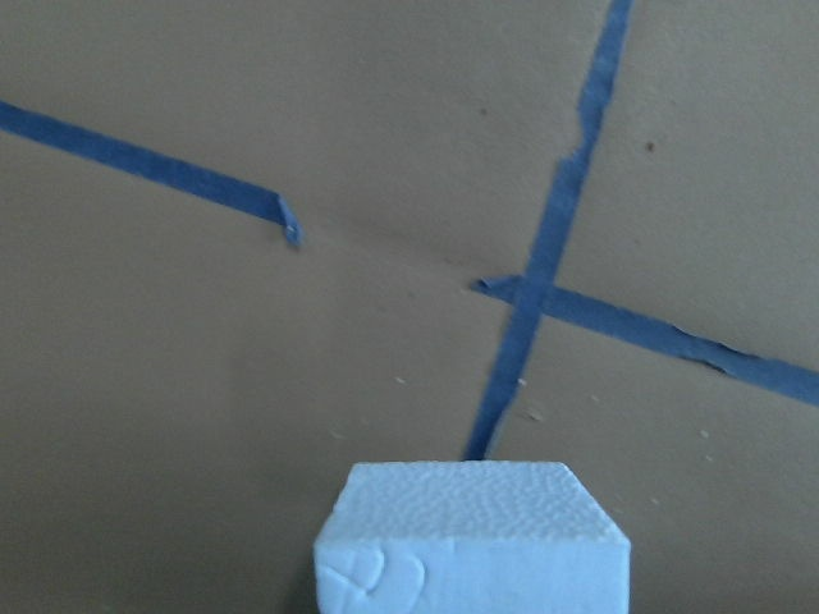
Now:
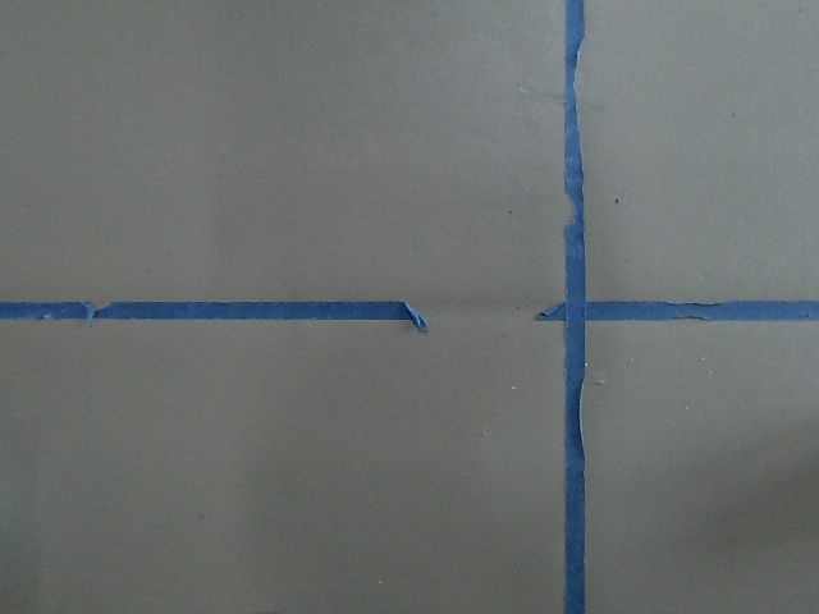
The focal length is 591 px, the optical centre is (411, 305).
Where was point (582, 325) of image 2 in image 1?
[535, 320]
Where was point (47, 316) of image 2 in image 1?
out of view
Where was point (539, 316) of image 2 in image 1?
[474, 284]
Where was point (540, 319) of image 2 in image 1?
[475, 288]
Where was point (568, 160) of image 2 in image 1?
[597, 61]
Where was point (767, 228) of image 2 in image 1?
out of view
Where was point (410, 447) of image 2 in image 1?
[210, 417]
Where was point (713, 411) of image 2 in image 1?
[691, 519]
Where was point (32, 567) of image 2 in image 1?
out of view
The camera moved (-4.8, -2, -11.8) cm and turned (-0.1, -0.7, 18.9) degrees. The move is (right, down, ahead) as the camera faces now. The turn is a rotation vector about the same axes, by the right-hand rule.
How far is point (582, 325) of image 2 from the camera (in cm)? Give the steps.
In image 1: (535, 320)
Lens distortion: small
Corrected for the turn = (535, 320) rotated by (0.1, 0.7, -18.9) degrees = (540, 277)
Shift in y = 277 - 325 = -48 px
Pixels from centre = 277 - 305 = -28 px
Depth = (focal length · move down - pixels from centre · move ahead) / shift = (591 · (-2) - (-28) · (-11.8)) / (-48) = (-1182 - 330.4) / (-48) = -1512.4 / (-48) = 31.5 cm
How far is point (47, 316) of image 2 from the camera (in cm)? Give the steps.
In image 1: out of view, so can't triangulate
Estimated depth ≈ 33.8 cm
